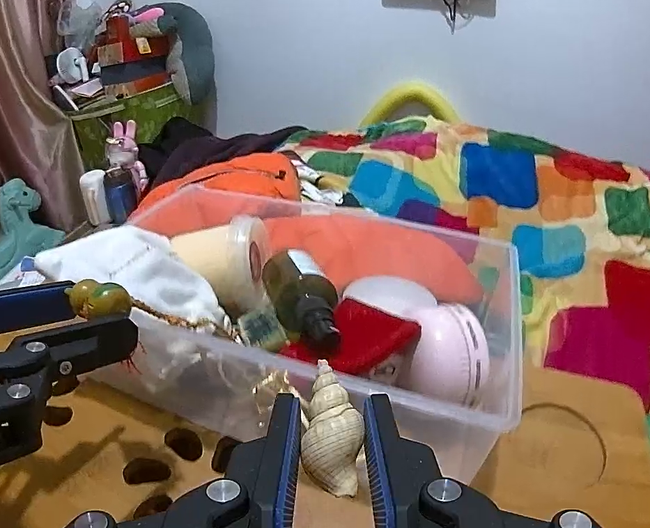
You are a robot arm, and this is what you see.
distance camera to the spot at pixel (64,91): 155cm
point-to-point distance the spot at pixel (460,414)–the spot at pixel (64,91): 204cm
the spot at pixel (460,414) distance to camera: 15cm
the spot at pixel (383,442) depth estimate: 9cm
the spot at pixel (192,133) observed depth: 123cm
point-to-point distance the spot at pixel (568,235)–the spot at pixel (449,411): 58cm
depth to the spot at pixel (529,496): 19cm
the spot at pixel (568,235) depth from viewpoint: 61cm
